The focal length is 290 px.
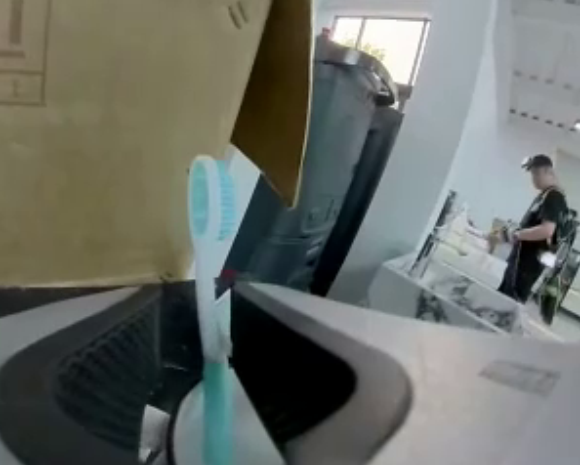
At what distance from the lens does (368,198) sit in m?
1.454

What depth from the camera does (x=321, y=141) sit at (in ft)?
2.743

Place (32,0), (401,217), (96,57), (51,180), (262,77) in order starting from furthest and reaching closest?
1. (401,217)
2. (262,77)
3. (51,180)
4. (96,57)
5. (32,0)

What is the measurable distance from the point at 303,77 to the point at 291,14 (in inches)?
2.08

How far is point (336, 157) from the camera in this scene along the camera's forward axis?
0.946m

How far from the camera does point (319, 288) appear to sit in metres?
1.527

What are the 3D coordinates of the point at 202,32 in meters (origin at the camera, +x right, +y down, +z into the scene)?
(-0.049, -0.119, 0.143)

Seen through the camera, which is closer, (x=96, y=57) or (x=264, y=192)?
(x=96, y=57)

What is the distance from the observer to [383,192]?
128.3 cm

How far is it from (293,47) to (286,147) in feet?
0.361

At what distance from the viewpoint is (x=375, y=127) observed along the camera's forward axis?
1356 millimetres

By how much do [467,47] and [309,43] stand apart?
1.211 m

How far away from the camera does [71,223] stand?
17.2 cm

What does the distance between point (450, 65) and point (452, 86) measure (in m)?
0.093

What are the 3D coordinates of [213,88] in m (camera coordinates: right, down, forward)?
(-0.048, -0.095, 0.175)

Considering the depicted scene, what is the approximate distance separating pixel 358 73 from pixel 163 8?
2.690ft

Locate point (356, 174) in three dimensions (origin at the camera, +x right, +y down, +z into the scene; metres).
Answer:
(0.316, -0.259, 1.401)

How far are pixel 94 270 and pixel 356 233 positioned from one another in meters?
1.383

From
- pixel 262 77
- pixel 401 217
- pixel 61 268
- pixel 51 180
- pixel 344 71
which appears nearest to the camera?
pixel 51 180

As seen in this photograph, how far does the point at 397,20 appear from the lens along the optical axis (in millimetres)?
5776

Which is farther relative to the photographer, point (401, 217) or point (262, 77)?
point (401, 217)

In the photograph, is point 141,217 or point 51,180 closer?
point 51,180

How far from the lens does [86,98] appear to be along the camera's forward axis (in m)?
0.126
